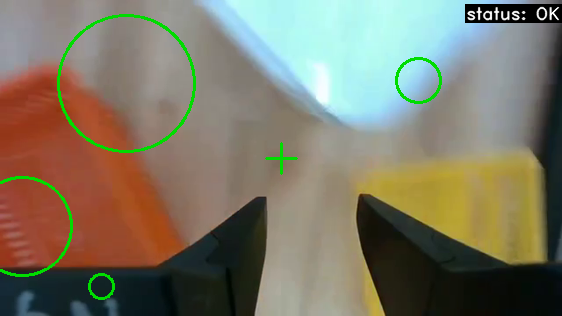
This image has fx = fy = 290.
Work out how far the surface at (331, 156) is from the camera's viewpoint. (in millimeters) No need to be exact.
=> 233
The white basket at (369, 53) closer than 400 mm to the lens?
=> yes
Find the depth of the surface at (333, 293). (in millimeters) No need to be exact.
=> 241
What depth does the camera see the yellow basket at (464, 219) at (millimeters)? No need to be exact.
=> 245
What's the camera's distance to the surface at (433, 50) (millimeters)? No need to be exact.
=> 236
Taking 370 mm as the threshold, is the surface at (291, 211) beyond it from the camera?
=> no
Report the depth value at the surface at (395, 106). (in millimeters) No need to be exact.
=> 236
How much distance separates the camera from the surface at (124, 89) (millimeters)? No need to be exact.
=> 213
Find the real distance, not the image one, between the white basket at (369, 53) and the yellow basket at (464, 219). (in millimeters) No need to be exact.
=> 164
